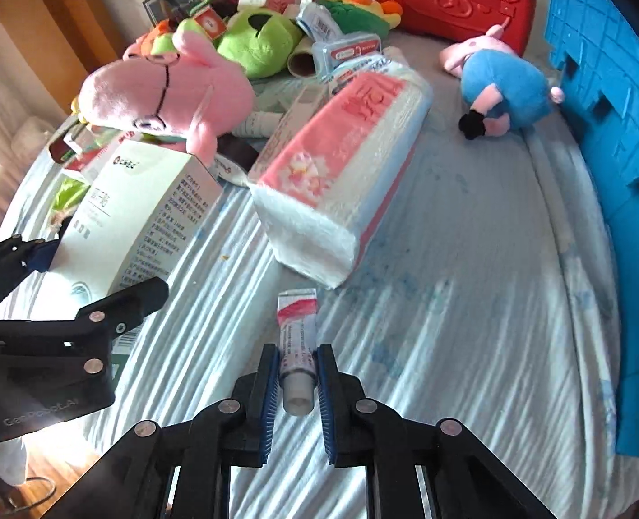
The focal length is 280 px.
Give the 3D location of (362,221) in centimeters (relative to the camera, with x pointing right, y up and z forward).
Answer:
(1.9, 1.7, 11.9)

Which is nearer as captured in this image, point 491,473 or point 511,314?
point 491,473

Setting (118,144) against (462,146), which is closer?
(118,144)

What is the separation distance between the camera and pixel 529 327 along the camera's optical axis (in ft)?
0.531

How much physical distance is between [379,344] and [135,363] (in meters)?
0.185

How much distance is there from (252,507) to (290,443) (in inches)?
2.31

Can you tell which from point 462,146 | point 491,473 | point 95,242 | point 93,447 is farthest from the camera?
point 462,146

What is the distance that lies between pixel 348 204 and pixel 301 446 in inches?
5.67

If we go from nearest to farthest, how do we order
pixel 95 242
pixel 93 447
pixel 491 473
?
pixel 491 473 → pixel 95 242 → pixel 93 447

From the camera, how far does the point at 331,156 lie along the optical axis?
123 mm

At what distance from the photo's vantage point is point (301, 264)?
0.574 ft

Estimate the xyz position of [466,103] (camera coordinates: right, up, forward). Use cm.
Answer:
(18.4, 19.4, 26.9)

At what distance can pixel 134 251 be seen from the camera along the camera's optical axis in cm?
9.9

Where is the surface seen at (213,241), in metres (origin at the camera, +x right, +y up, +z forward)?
(-0.084, 0.016, 0.211)

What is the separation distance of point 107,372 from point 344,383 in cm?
8.2

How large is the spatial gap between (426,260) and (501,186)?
0.120m

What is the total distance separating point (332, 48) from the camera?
0.244 metres

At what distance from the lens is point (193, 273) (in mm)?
200

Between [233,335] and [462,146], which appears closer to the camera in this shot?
[233,335]

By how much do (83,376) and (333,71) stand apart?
13.03 inches

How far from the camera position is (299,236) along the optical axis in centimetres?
13.9

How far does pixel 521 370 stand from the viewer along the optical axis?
0.493 ft

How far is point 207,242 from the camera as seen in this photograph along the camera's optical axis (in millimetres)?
211
